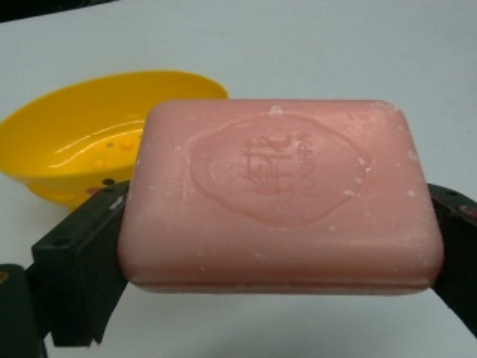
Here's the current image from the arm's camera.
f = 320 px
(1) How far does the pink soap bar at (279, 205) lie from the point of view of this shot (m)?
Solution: Roughly 0.074 m
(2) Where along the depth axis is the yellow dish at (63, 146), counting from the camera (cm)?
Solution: Roughly 19.4 cm
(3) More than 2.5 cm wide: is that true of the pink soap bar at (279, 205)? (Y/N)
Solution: Y
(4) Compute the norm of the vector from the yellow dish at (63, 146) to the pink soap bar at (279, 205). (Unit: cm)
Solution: Roughly 16.9 cm
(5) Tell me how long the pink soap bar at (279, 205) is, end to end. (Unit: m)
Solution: Roughly 0.071 m
